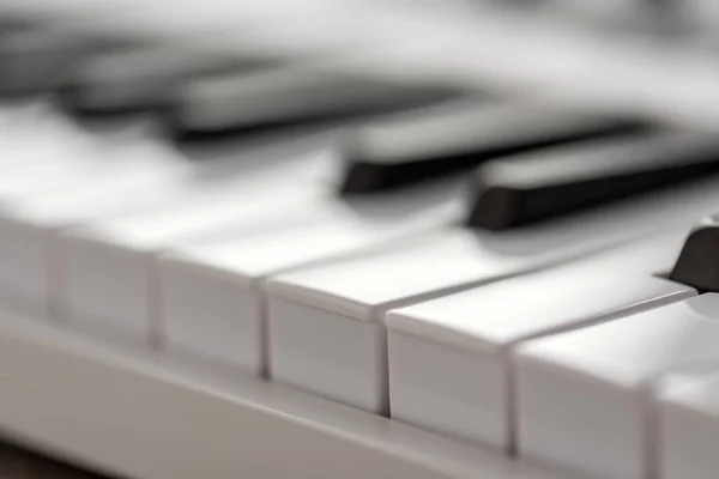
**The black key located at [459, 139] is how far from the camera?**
425 millimeters

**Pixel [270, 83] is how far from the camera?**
483 millimeters

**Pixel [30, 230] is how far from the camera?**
393 millimeters

